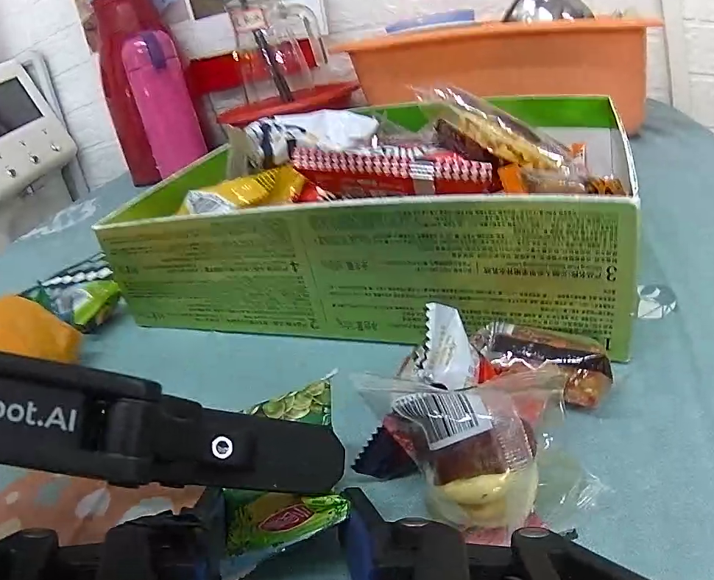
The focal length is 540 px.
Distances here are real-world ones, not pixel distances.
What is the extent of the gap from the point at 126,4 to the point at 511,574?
27.06 inches

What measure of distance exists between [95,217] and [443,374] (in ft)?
1.83

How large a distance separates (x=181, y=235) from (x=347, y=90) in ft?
1.31

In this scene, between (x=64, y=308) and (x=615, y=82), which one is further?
(x=615, y=82)

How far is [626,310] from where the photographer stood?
0.595ft

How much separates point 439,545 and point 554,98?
31.5 cm

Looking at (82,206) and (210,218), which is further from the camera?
(82,206)

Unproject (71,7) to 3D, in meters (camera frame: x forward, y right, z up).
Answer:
(0.680, -0.411, 0.450)

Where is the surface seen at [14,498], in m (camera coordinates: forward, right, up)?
(0.184, -0.142, -0.084)

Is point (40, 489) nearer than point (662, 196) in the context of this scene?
Yes

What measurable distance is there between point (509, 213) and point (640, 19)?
1.072 feet

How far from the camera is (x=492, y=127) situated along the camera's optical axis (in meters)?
0.26

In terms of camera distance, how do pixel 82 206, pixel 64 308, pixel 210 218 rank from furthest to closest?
pixel 82 206
pixel 64 308
pixel 210 218

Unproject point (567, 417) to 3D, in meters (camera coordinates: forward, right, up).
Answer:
(0.173, 0.072, -0.041)

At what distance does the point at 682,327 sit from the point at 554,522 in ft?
0.38

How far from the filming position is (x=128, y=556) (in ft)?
0.23

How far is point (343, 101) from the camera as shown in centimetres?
59.0

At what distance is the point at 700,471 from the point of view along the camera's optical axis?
140mm

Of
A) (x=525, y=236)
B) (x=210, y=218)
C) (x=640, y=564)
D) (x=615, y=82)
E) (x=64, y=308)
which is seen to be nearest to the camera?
(x=640, y=564)

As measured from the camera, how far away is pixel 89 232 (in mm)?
532

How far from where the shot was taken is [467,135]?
271 millimetres

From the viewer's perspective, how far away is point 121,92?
1.998ft

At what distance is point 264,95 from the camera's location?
655mm
